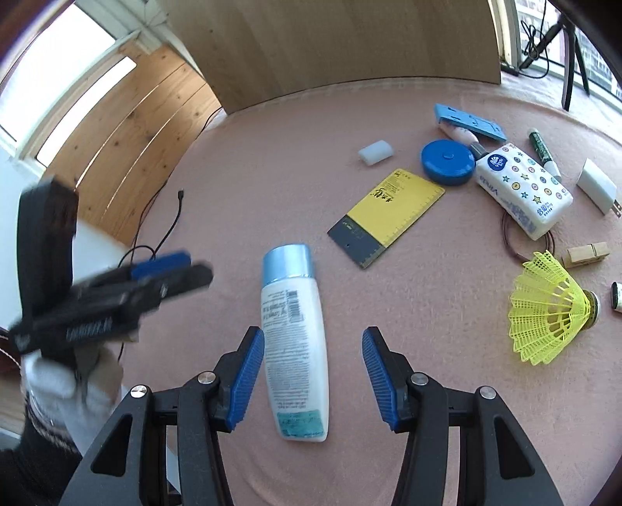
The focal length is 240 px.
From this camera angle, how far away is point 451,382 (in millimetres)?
128

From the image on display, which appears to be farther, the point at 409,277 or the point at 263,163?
the point at 263,163

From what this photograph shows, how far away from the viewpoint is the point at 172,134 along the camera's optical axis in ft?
1.41

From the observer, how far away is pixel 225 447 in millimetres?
179

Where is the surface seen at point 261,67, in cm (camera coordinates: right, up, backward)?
(-9.0, 36.5, -31.3)

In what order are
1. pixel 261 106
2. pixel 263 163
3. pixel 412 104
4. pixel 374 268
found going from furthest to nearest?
pixel 261 106
pixel 263 163
pixel 412 104
pixel 374 268

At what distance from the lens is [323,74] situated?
30.7 centimetres

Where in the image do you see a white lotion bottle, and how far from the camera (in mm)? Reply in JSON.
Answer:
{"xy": [295, 350], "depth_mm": 161}

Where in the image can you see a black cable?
(170, 230)

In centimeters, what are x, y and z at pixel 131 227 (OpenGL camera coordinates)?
(-39.5, 9.2, -41.3)

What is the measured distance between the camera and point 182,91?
1.327 feet

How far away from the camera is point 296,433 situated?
0.14 metres

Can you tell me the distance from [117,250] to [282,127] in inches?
16.53

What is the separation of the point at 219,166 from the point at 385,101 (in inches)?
11.36

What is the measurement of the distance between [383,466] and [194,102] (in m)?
0.73

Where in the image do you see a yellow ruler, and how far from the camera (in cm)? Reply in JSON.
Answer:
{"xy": [388, 218], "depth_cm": 19.2}

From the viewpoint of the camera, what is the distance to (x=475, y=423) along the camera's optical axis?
0.05 m

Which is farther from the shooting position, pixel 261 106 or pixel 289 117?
pixel 261 106

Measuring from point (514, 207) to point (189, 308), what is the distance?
1.131 ft

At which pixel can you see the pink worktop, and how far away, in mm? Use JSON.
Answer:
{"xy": [272, 156], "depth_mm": 309}

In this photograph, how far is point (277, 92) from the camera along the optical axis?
0.37 metres
